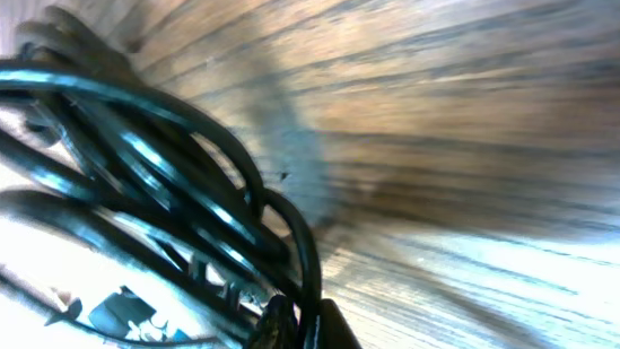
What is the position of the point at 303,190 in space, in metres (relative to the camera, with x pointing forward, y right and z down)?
(0.109, -0.002, 0.005)

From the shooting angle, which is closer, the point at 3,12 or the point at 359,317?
the point at 359,317

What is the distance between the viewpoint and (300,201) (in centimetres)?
11.3

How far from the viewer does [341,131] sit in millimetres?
84

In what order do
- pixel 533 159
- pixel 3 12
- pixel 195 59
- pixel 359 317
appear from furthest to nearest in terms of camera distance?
pixel 3 12
pixel 359 317
pixel 195 59
pixel 533 159

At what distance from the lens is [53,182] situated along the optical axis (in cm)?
7.4

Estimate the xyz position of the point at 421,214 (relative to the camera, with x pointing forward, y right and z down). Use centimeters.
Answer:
(8.4, 2.6, 0.9)

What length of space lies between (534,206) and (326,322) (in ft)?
0.15

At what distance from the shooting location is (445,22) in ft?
0.18

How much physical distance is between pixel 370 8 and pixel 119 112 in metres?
0.06

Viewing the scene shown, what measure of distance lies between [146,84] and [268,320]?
0.10 metres

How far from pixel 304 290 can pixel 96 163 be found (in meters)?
0.06

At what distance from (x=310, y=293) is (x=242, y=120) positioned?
5.2cm

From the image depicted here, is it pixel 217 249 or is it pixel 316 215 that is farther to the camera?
pixel 316 215

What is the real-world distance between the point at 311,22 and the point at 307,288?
0.06m

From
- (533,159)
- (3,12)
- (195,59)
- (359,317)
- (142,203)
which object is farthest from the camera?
(3,12)

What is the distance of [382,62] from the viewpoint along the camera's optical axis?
0.220 feet

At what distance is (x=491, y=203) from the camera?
7.0 cm

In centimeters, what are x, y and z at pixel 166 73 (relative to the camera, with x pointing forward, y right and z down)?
(11.8, -4.6, -3.2)

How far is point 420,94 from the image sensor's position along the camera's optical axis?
0.216 ft

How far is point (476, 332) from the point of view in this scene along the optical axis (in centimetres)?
9.8

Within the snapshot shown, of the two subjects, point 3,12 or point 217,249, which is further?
point 3,12

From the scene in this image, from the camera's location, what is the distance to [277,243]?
87 mm
